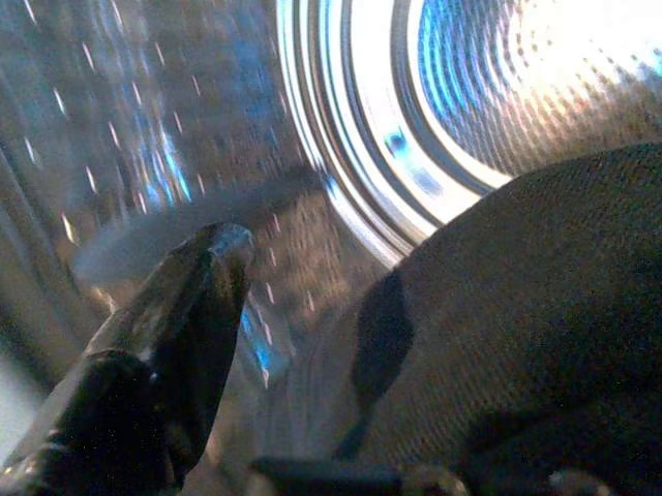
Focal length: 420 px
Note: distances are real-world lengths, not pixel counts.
Query: How far apart, point to point, are pixel (182, 457) and pixel (239, 298)? Tell me briefly.
Result: About 0.031m.
Query: Judging by depth only, is pixel (583, 57) nearer to the viewer than pixel (418, 377)?
Result: No
Query: Which one is less deep in the scene, pixel (415, 202) or pixel (485, 322)? Tell me briefly.
Result: That would be pixel (485, 322).
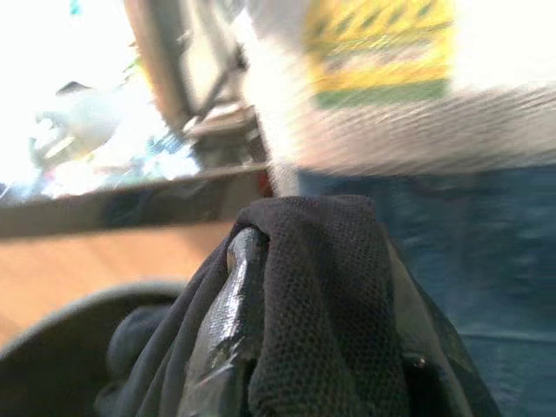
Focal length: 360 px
Query: How far apart, point to point, are pixel (314, 17) and pixel (268, 288)? Tell me briefly.
Result: About 0.190m.
Query: Judging by depth only, is pixel (208, 96) nearer to the viewer than pixel (314, 17)?
Result: No
Query: Which one is less deep in the scene, pixel (202, 346) or pixel (195, 135)? Tell me briefly.
Result: That would be pixel (202, 346).
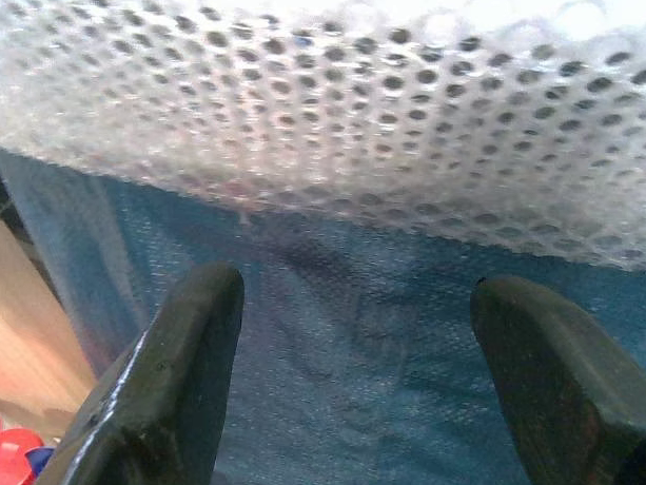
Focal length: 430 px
Query: How far apart, point to point, are pixel (109, 51) and pixel (550, 303)? Tell me briefly.
Result: About 0.121m.
Query: Judging by depth only, is pixel (109, 51) nearer to the viewer than pixel (550, 303)?
Result: No
Query: Which one is less deep in the scene, pixel (106, 270) or pixel (633, 226)? Tell me briefly.
Result: That would be pixel (633, 226).
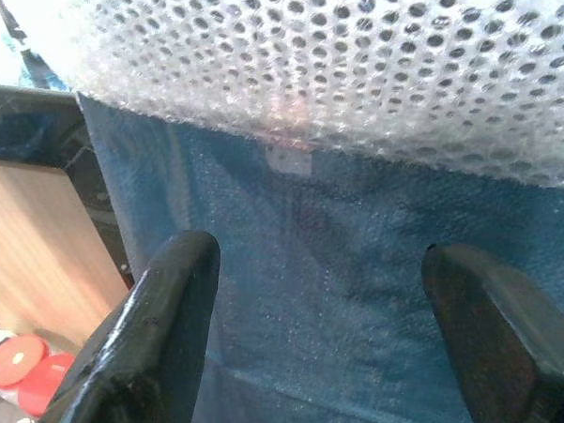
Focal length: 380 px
Query: How far apart, point to point, are pixel (8, 368) and pixel (34, 368)? Tell me briefly.
Result: About 0.047m.
Query: Judging by depth only, is pixel (34, 368) nearer to the viewer than pixel (152, 388)?
Result: No
Query: Which one is less deep in the scene, pixel (8, 368) or pixel (513, 225)? Tell me briefly.
Result: That would be pixel (513, 225).
